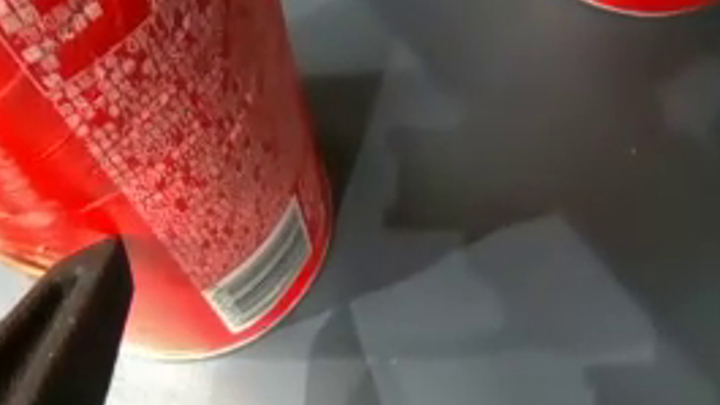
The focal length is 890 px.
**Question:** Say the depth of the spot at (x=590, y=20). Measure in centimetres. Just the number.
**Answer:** 24.0

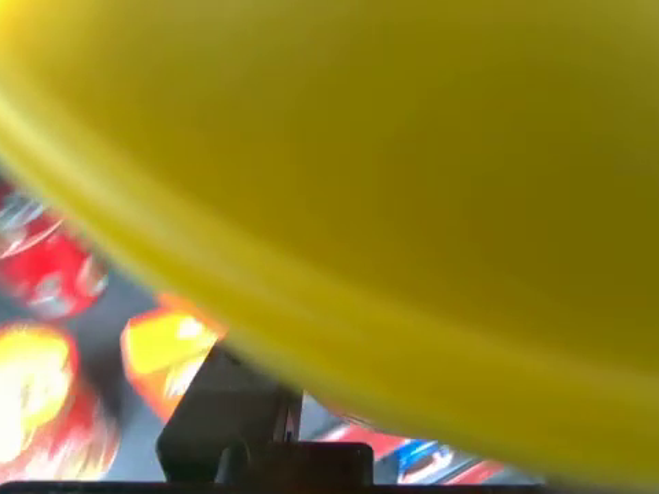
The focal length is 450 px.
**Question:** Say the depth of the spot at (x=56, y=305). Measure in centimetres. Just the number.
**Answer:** 42.5

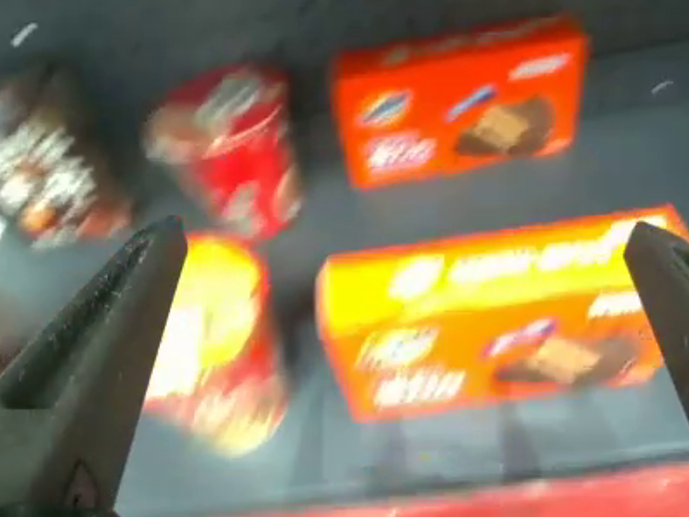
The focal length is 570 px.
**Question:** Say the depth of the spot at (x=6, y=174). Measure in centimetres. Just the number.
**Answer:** 43.0

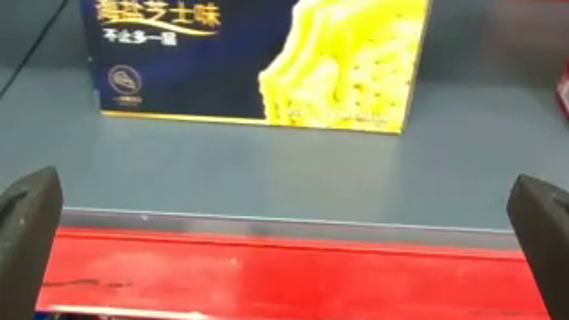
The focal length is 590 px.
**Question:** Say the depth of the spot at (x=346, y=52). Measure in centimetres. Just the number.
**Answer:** 28.8

